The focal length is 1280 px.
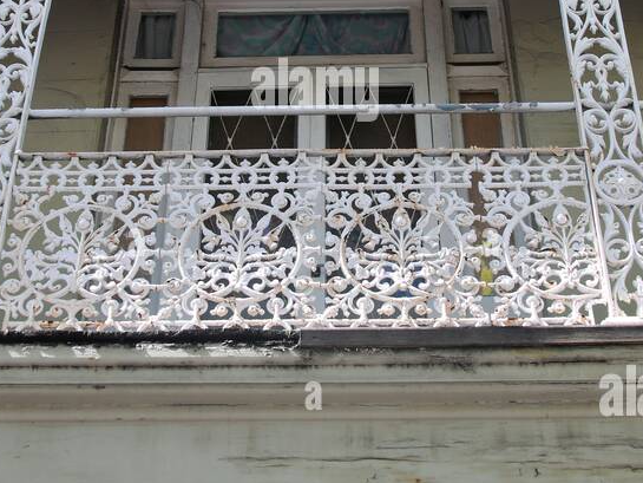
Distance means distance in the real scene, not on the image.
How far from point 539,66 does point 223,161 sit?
257cm

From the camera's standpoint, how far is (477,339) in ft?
17.9

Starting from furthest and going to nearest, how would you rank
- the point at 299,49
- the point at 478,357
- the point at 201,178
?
the point at 299,49 → the point at 201,178 → the point at 478,357

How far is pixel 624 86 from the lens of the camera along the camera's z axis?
6.30 meters

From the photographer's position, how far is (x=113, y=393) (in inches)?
219

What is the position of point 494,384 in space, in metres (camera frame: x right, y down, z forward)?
(0.73, 0.60, 5.49)

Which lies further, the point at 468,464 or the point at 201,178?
the point at 201,178

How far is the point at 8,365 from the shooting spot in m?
5.50

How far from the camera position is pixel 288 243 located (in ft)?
24.1

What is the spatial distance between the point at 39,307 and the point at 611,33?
3.13m

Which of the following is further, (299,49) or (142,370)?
(299,49)

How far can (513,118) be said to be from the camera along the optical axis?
7761mm

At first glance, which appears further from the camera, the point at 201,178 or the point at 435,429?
the point at 201,178

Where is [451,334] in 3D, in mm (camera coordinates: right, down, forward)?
(548, 391, 5462)

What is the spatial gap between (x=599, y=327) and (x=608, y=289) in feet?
0.85

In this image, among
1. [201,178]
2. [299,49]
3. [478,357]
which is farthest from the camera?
[299,49]

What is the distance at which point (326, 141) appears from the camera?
25.3 feet

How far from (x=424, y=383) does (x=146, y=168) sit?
1.84 meters

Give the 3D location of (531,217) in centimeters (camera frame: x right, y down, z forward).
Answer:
(118, -13, 721)

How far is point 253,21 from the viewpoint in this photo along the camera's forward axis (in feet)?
27.7

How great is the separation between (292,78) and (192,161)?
1922mm

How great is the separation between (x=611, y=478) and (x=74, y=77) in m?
4.29

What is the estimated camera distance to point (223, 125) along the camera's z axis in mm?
7989
